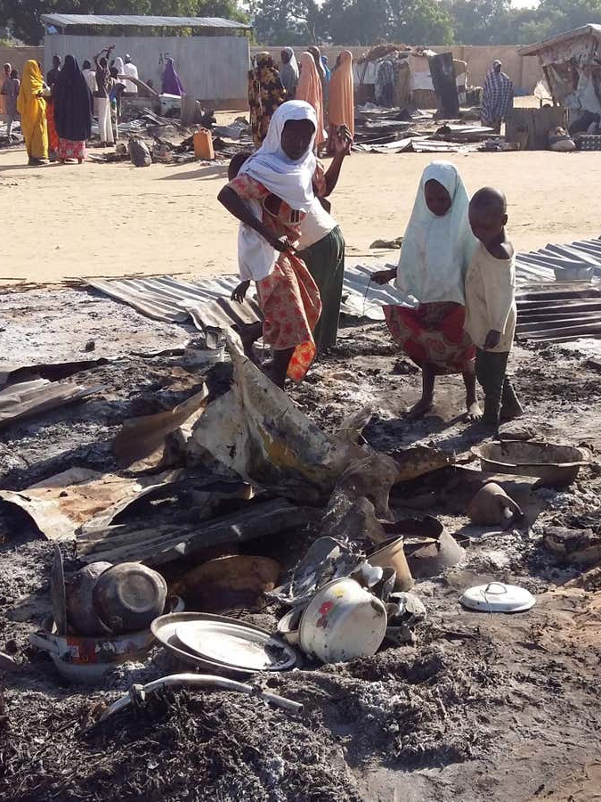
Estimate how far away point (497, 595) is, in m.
3.89
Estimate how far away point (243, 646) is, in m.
3.49
